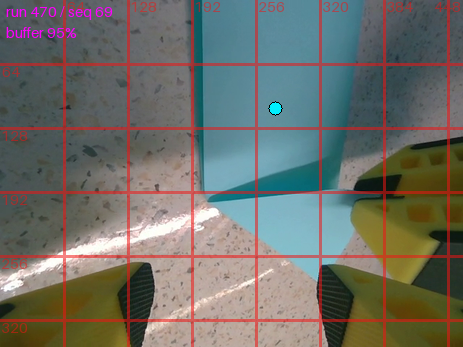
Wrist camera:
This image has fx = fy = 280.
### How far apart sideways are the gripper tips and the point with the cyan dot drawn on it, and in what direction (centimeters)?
right: 1.9 centimeters

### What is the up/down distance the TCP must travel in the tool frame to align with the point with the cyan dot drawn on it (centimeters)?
up: 3.8 centimeters

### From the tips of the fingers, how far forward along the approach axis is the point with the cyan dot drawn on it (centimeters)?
7.0 centimeters

